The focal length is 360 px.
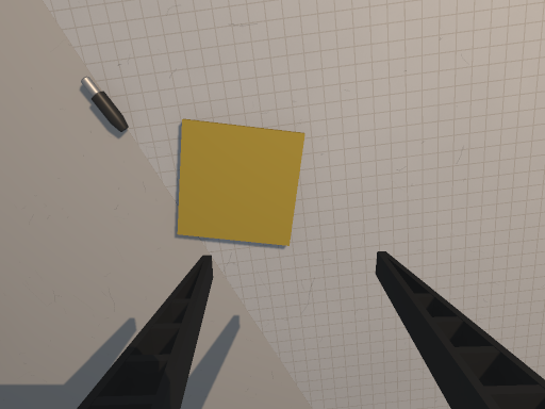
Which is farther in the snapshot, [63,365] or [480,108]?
[63,365]

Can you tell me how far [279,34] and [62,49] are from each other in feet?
0.398

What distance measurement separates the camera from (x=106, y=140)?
21.8 centimetres

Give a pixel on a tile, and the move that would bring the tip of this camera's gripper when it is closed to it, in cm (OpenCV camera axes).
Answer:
(238, 181), offset (-2.8, -3.6, 8.9)

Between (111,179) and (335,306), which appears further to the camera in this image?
(335,306)

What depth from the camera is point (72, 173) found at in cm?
22.4

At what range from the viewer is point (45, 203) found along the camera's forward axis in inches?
9.03

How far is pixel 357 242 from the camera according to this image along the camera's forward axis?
0.787 ft

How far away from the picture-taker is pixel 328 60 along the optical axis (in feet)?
0.677

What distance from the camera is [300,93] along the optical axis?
211 mm

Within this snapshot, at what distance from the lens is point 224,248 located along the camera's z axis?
24.0 cm

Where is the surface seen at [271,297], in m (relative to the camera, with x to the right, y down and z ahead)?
(0.000, 0.065, 0.252)

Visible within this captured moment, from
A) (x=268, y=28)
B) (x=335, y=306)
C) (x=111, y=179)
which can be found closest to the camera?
(x=268, y=28)

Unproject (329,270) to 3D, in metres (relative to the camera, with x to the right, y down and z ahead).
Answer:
(0.039, 0.044, 0.246)

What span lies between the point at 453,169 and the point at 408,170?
1.12 inches

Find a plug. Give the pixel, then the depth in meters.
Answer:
(105, 104), 0.204 meters

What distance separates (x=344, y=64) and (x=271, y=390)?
0.234m

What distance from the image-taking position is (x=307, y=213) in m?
0.234

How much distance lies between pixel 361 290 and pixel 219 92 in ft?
0.524
